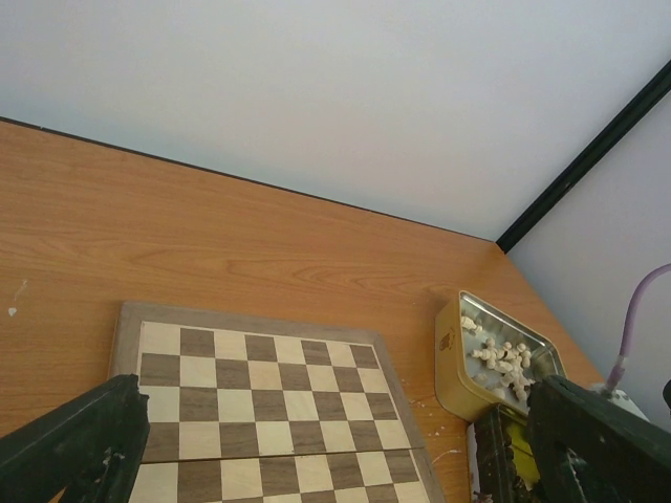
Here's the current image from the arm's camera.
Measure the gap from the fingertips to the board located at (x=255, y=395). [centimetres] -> approx. 28.7cm
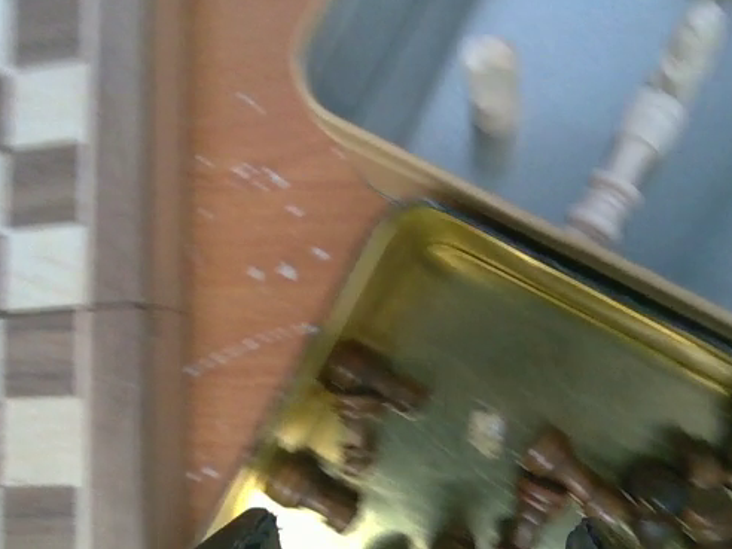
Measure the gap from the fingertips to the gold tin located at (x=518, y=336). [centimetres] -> approx. 10.4cm
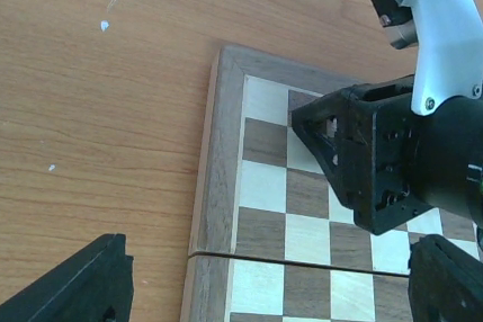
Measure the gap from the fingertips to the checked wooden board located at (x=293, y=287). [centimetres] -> approx. 17.7cm
